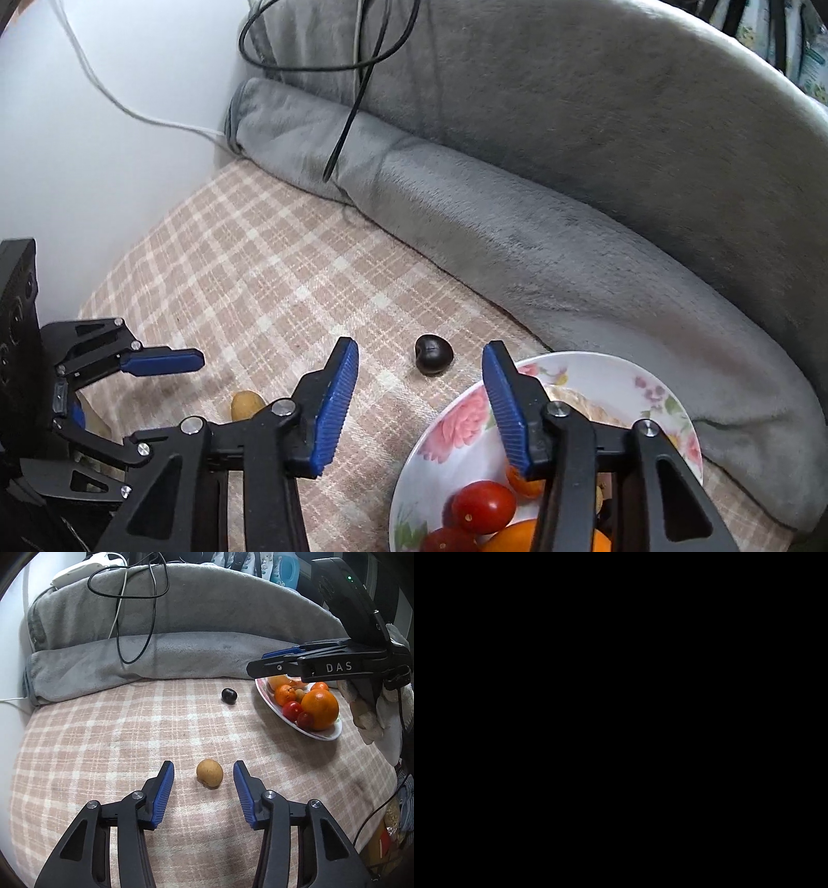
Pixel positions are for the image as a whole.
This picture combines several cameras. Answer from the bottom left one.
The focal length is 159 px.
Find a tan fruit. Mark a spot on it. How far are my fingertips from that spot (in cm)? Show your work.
Where the fingertips would meet: pixel (203, 765), depth ≈ 13.1 cm
Tan fruit: pixel (210, 772), depth ≈ 14.3 cm
Forward = object depth - fingertip depth = 14.3 - 13.1 = 1.2 cm
Right of the fingertips ≈ 0.6 cm
Down from the fingertips ≈ 1.1 cm
Distance = √(forward² + right² + down²) = √(1.2² + 0.6² + 1.1²) = 1.7 cm
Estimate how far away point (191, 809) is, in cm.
13.7
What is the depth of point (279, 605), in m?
0.222
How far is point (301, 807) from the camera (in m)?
0.063
